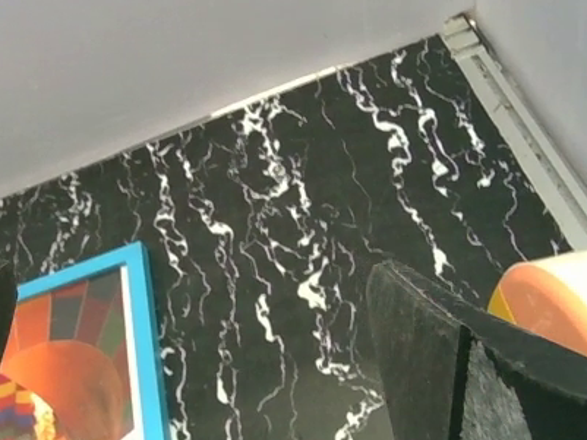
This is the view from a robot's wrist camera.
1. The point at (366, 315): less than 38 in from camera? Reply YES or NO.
YES.
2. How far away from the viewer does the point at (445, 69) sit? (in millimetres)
~762 mm.
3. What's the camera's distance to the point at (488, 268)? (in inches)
~24.1 in.
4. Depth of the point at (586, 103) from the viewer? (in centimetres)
~60.5 cm.
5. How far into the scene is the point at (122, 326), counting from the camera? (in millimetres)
~664 mm.
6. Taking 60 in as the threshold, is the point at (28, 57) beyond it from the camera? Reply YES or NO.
NO.
